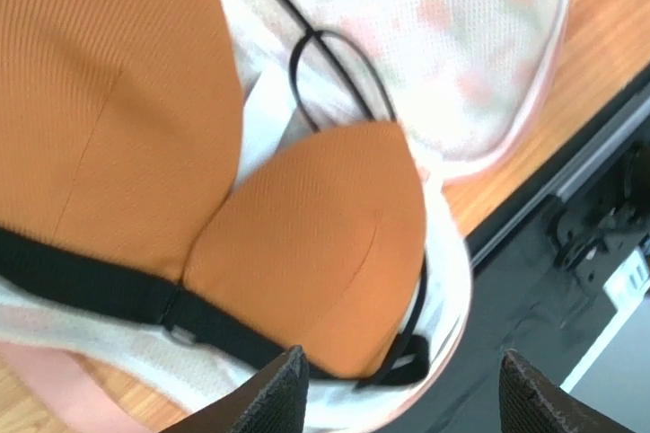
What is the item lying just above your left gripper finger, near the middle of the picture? It is an orange-brown bra with a black band and black straps.
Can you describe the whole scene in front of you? An orange-brown garment with a black band lies on a whitish, pink-edged fabric item on a wood-coloured surface. A dark, partly metallic object is on the right, and my two black gripper fingers show along the bottom edge.
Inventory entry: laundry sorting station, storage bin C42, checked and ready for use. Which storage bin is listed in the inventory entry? Bin C42
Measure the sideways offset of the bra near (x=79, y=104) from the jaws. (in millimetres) 132 millimetres to the left
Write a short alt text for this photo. An orange-brown bra with black straps rests on pale fabric with pink edging, with two dark gripper fingers at the bottom of the frame.
